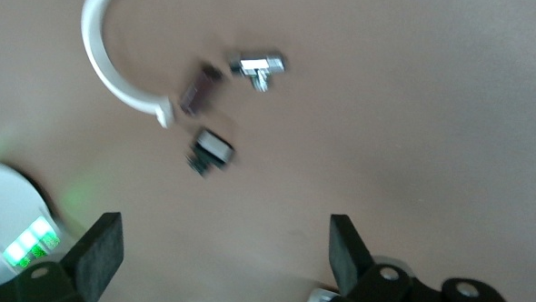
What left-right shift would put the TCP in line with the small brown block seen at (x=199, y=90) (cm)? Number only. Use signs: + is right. -4.6
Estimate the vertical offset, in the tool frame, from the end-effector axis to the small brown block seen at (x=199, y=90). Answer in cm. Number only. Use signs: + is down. -5.2
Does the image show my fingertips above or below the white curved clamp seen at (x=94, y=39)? below
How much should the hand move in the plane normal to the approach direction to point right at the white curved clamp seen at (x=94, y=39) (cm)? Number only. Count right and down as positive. [-17.4, -11.2]
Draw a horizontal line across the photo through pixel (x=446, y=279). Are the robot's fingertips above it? yes
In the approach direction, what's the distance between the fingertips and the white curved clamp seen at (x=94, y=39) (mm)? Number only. 266
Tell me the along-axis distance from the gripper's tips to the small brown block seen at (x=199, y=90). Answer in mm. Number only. 247
